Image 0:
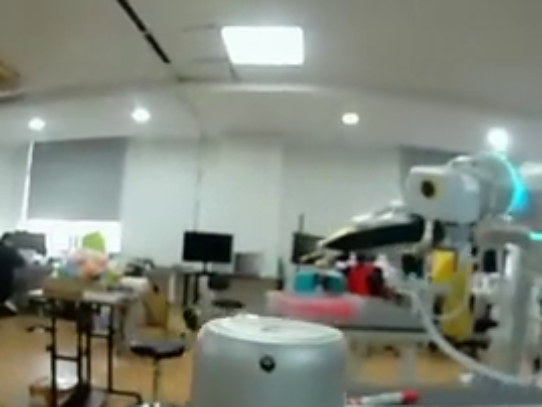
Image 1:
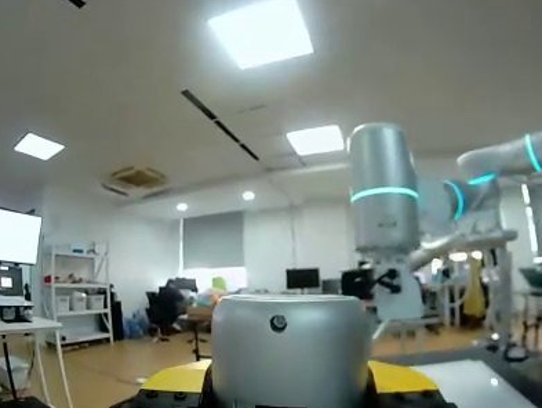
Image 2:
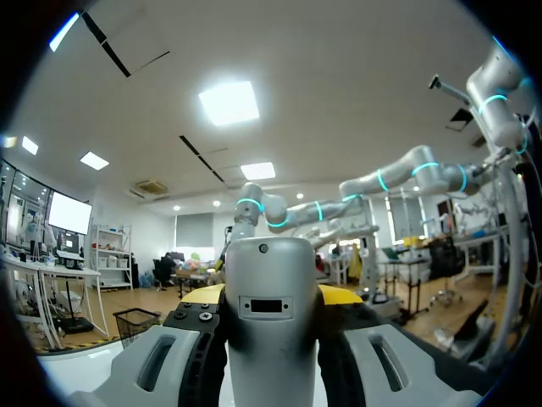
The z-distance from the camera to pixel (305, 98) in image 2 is six feet.
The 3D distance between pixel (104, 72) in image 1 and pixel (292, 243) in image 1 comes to thirteen feet.
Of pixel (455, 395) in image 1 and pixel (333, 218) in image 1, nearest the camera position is pixel (455, 395) in image 1.
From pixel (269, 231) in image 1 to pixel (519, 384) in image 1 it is seventeen feet.
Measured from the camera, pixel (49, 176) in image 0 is seventeen feet away.
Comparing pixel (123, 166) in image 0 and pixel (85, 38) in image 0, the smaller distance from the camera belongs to pixel (85, 38) in image 0.
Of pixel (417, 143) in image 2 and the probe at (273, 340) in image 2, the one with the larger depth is pixel (417, 143) in image 2.
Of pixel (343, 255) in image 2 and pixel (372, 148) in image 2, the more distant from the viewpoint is pixel (343, 255) in image 2.
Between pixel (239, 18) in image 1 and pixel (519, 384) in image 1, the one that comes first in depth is pixel (519, 384) in image 1.
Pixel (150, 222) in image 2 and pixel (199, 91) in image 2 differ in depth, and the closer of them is pixel (199, 91) in image 2.
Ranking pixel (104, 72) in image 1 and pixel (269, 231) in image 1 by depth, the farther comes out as pixel (269, 231) in image 1.
